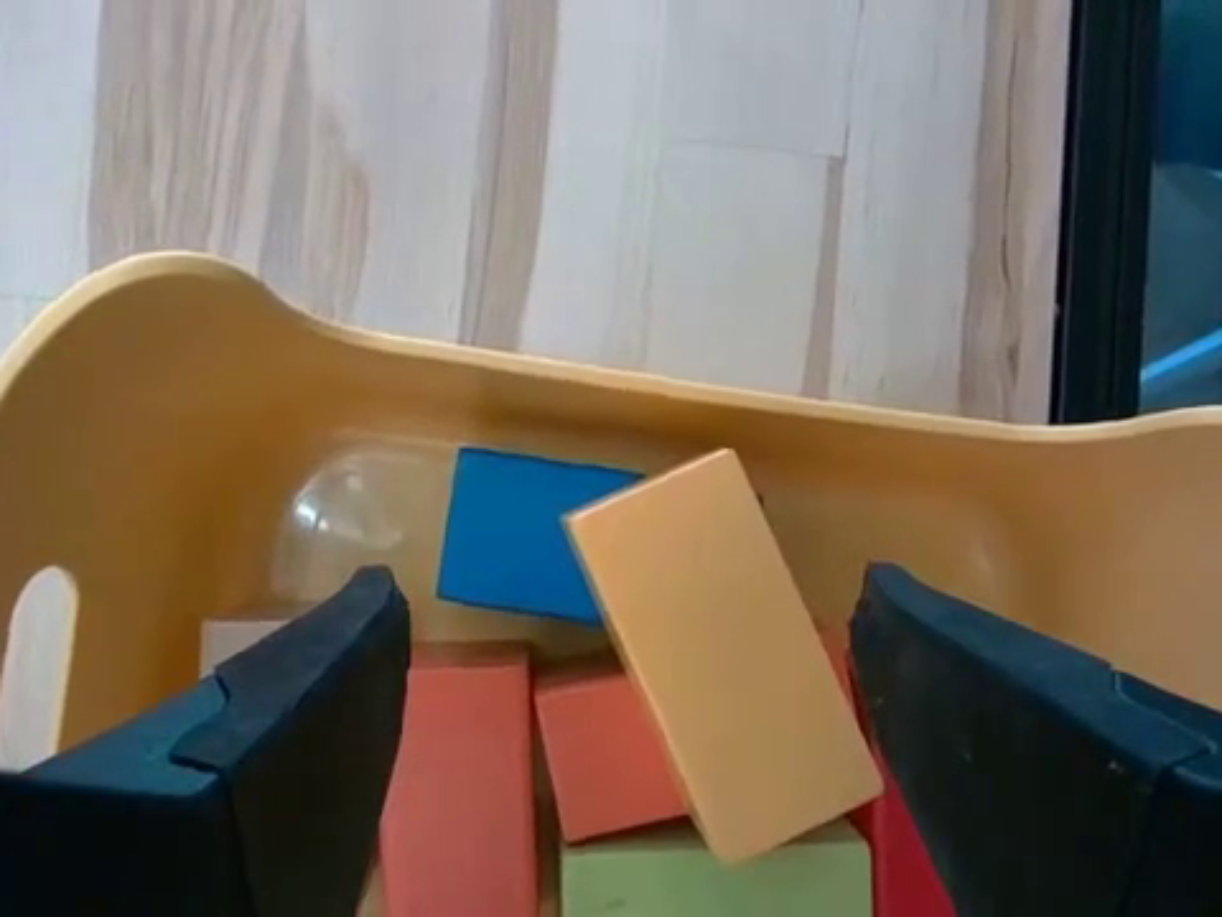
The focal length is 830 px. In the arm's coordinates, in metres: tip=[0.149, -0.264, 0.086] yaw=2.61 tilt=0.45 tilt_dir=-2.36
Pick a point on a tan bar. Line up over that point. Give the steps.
Tan bar: at (719, 648)
Spot straight below the gripper: (589, 595)
Offset right in the picture ≈ 0.022 m
Offset up in the picture ≈ -0.009 m
Picture right, in the arm's axes = (cos(yaw), sin(yaw)) = (cos(2.61), sin(2.61)) = (-0.862, 0.507)
Picture up, in the arm's axes = (-sin(yaw), cos(yaw)) = (-0.507, -0.862)
Move = offset right × picture right + offset up × picture up = 0.022 × (-0.862, 0.507) + (-0.009) × (-0.507, -0.862) = (-0.014, 0.019) m
Goal = tip + move = (0.149, -0.264) + (-0.014, 0.019) = (0.135, -0.245) m
Distance to move = √((-0.014)² + 0.019²) = 0.024 m
Already lined up (within 0.02 m)? 0.024 ≥ 0.02, so no
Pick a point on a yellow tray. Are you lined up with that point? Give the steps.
Yellow tray: at (113, 383)
Spot straight below the gripper: (589, 595)
Offset right in the picture ≈ -0.075 m
Offset up in the picture ≈ 0.033 m
Picture right, in the arm's axes = (cos(yaw), sin(yaw)) = (cos(2.61), sin(2.61)) = (-0.862, 0.507)
Picture up, in the arm's axes = (-sin(yaw), cos(yaw)) = (-0.507, -0.862)
Move = offset right × picture right + offset up × picture up = -0.075 × (-0.862, 0.507) + 0.033 × (-0.507, -0.862) = (0.048, -0.066) m
Goal = tip + move = (0.149, -0.264) + (0.048, -0.066) = (0.197, -0.330) m
Distance to move = √(0.048² + (-0.066)²) = 0.082 m
Lined up (within 0.02 m)? 0.082 ≥ 0.02, so no
